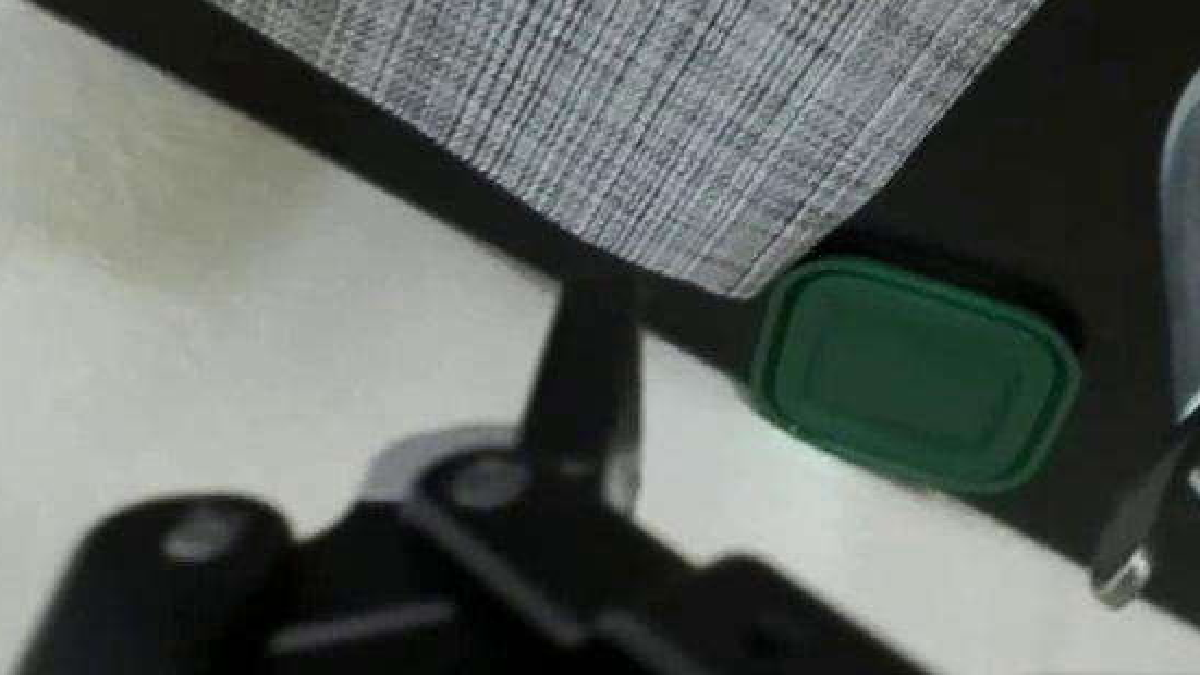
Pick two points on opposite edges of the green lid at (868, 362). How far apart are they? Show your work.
Real size ≈ 8.7 cm
Endpoints: (766, 328), (1059, 426)
Size in pixels = √((1059 − 766)² + (426 − 328)²) = 309 px
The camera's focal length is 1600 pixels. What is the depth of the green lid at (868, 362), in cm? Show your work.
Distance from the camera = focal length × real size ÷ size in pixels = 1600 × 8.7 ÷ 309 = 45.0 cm
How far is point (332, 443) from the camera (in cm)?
42.7
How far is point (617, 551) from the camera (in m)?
0.105
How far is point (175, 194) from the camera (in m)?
0.445
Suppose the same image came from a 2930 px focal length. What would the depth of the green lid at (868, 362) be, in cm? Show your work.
Distance from the camera = focal length × real size ÷ size in pixels = 2930 × 8.7 ÷ 309 = 82.5 cm
